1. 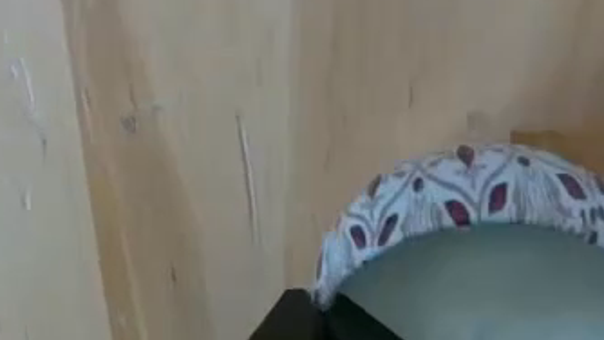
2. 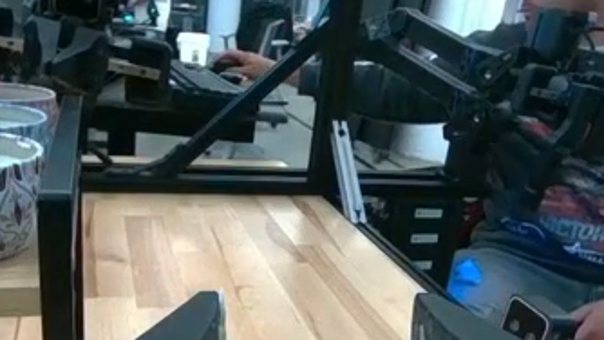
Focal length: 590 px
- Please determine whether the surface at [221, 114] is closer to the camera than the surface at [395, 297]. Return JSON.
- {"result": false}
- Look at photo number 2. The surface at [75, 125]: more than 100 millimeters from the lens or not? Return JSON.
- {"result": true}
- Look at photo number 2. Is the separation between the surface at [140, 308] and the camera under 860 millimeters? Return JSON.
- {"result": true}
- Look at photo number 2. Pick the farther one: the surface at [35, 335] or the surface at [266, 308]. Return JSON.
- {"result": "surface at [266, 308]"}
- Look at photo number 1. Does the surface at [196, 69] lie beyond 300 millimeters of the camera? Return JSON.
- {"result": false}
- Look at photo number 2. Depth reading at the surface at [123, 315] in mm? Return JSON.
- {"result_mm": 451}
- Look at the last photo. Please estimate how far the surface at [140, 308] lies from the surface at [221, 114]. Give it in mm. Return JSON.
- {"result_mm": 344}
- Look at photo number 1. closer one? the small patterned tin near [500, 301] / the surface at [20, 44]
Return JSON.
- {"result": "small patterned tin near [500, 301]"}
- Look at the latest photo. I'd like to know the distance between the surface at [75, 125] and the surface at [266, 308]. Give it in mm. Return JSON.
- {"result_mm": 273}
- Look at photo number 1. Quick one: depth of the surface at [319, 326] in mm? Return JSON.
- {"result_mm": 89}
